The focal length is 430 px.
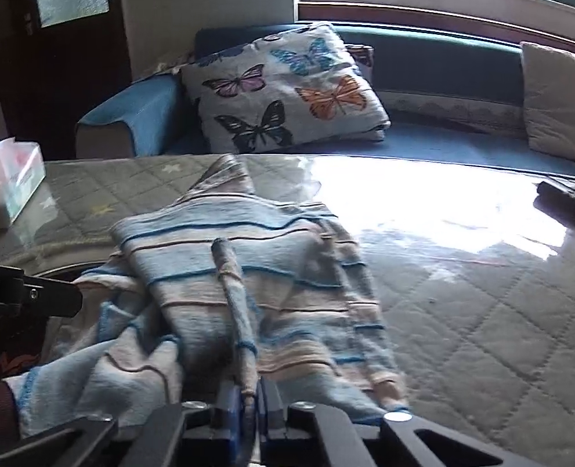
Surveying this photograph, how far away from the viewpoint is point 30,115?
2.161 m

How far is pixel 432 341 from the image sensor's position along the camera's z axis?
0.848ft

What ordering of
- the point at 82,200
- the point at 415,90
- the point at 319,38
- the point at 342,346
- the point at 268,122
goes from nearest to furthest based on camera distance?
the point at 342,346 < the point at 82,200 < the point at 268,122 < the point at 319,38 < the point at 415,90

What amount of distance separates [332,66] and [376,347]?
4.506ft

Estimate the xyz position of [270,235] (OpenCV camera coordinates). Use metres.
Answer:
(-0.012, 0.001, 0.301)

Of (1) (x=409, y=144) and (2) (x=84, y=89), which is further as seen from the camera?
(2) (x=84, y=89)

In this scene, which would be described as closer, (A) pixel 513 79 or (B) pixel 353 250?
(B) pixel 353 250

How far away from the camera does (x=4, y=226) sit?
0.388 meters

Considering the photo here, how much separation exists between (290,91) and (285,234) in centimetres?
118.7

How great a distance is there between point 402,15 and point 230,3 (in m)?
0.827

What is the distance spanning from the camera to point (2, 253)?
13.84 inches

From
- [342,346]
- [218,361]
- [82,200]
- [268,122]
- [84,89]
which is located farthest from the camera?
[84,89]

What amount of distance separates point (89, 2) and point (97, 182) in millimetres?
2107

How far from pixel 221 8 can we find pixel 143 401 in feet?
6.115

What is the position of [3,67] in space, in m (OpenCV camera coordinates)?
(-1.537, -0.981, 1.899)

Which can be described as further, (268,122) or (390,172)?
(268,122)

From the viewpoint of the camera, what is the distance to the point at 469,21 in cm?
184.1

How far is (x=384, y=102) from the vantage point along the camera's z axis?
1.691 meters

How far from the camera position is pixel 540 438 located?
191 millimetres

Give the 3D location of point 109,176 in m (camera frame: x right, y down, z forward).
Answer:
(-0.210, -0.072, 0.482)

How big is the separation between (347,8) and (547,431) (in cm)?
208.1

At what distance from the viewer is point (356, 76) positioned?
4.777 ft

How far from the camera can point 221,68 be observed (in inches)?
57.42
